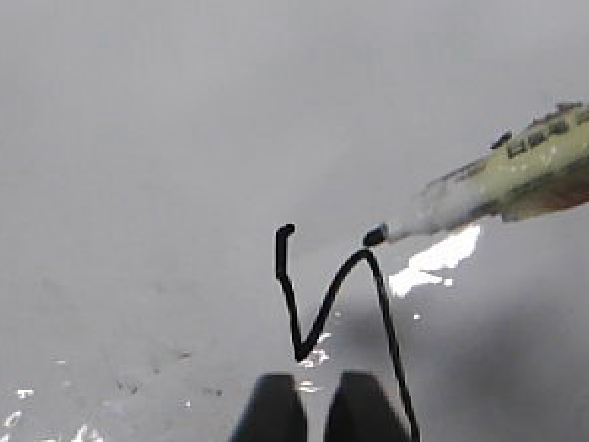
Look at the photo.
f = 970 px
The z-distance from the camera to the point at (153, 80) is 30.4 centimetres.
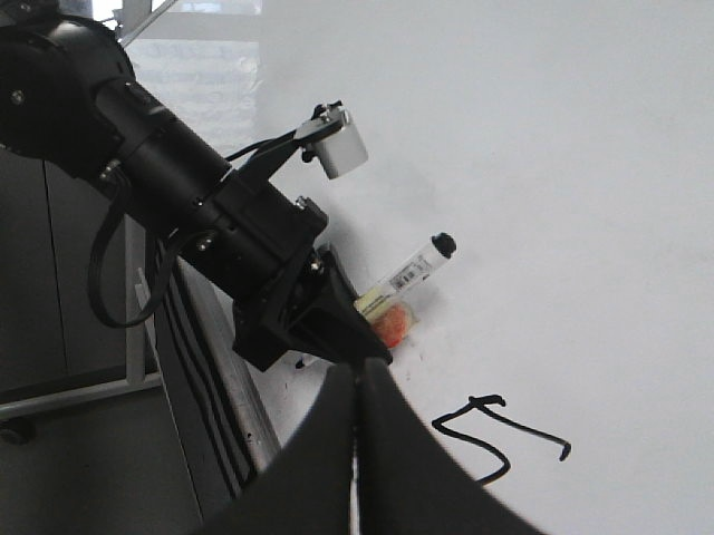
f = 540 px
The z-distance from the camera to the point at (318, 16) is 54.5 centimetres.
